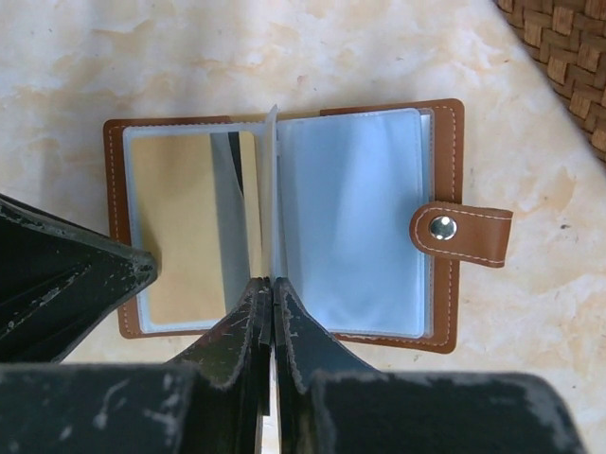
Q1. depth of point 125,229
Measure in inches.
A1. 7.2 in

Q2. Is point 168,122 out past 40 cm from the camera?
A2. nope

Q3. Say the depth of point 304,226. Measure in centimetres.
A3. 17.8 cm

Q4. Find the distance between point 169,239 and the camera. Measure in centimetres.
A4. 18.1 cm

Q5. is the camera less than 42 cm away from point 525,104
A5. yep

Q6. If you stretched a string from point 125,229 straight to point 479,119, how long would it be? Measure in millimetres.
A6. 171 mm

